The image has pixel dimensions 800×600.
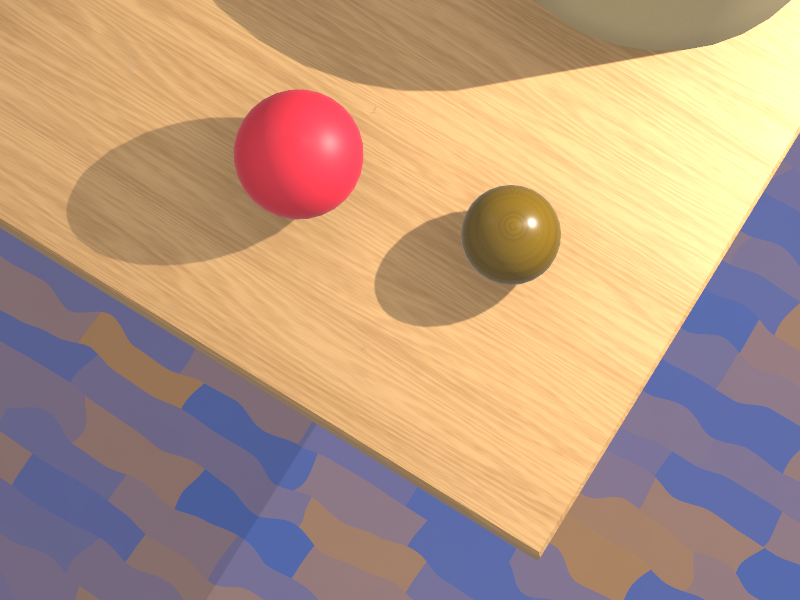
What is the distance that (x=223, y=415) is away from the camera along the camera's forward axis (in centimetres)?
221.4

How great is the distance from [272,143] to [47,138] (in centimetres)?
13.7

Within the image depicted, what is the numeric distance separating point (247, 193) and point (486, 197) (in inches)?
4.81

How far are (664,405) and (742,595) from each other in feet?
0.539

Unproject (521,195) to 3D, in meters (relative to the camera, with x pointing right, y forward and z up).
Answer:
(0.062, 1.394, 0.053)

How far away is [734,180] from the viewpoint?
56.79 inches

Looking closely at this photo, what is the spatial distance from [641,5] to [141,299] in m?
0.301

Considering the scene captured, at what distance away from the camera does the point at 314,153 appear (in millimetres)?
1375

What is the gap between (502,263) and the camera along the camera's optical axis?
139.0 centimetres

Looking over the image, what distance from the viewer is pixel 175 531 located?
2199 millimetres

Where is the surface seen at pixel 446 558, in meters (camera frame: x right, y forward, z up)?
(0.037, 2.199, -0.207)

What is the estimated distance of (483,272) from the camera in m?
1.402

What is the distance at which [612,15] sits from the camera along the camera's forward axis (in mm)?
1397

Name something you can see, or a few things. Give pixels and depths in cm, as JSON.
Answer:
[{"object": "ball", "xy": [298, 154], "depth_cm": 137.4}]

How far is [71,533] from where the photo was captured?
2.198 m
